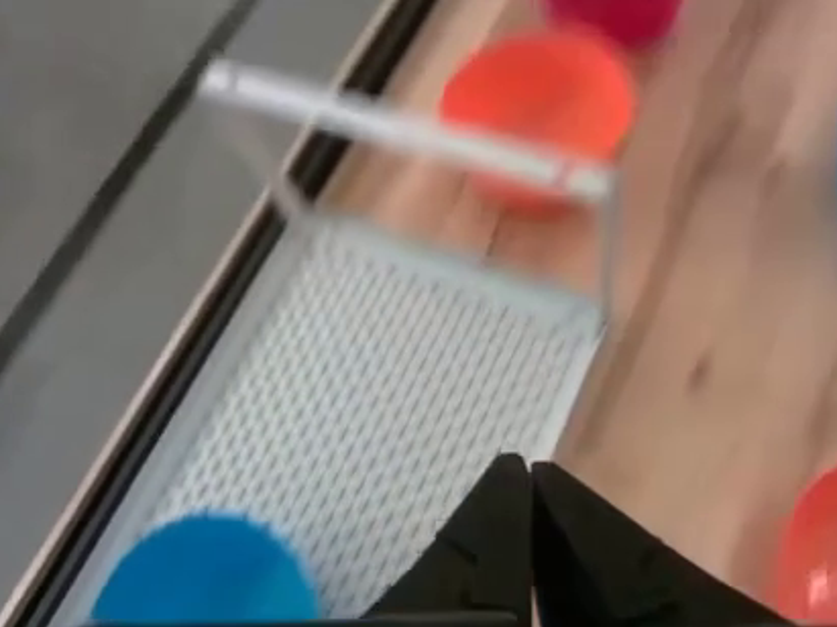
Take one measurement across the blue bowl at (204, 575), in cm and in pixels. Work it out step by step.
True span ~ 10.5 cm
Opposite edges: (115, 568), (304, 568)
Span in pixels = 304 - 115 = 189 px
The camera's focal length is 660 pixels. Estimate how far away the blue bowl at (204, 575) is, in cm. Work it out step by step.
Depth = focal length * true span / span in pixels = 660 * 10.5 / 189 = 36.7 cm
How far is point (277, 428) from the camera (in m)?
0.396
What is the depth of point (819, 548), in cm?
32.9
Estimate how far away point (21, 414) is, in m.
1.458
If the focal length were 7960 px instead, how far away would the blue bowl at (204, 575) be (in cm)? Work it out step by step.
Depth = focal length * true span / span in pixels = 7960 * 10.5 / 189 = 442.2 cm
